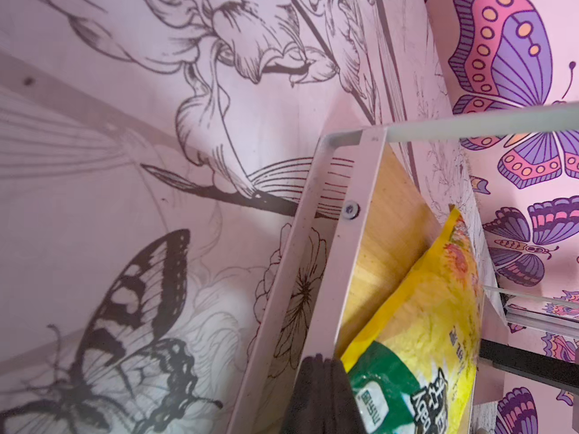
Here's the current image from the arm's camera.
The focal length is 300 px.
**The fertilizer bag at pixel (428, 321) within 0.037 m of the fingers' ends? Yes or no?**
no

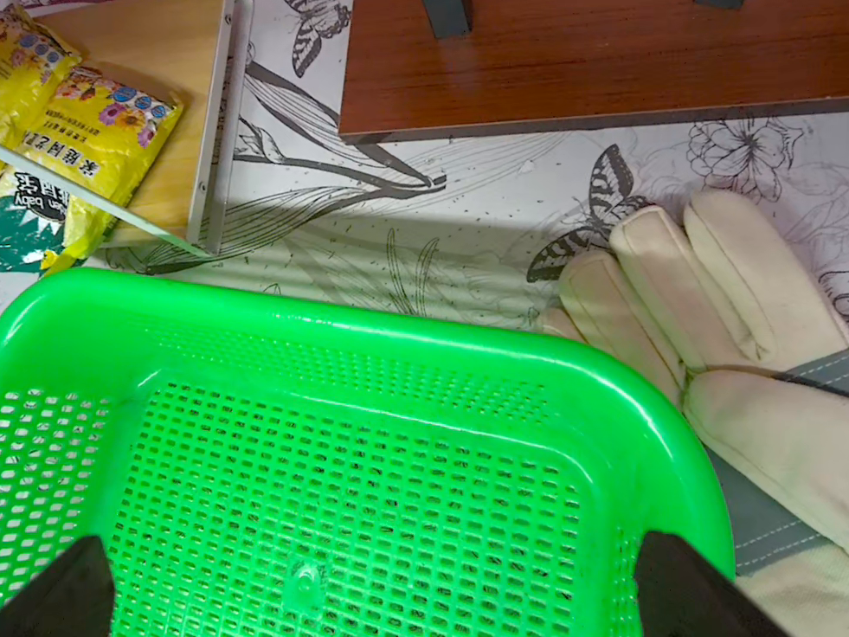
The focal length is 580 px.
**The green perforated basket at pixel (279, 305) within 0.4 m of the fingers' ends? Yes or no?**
yes

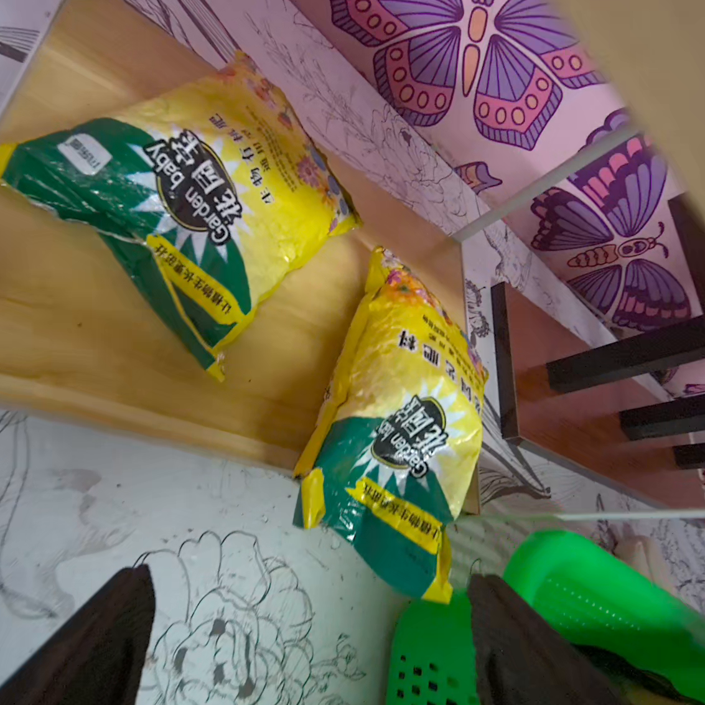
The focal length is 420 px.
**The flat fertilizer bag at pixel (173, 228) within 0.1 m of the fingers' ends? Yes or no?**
no

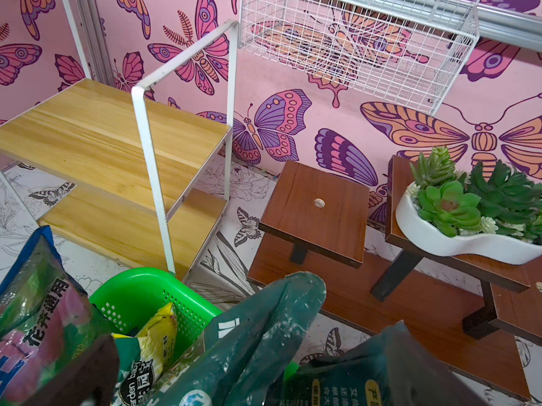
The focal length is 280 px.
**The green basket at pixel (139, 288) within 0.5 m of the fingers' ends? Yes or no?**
yes

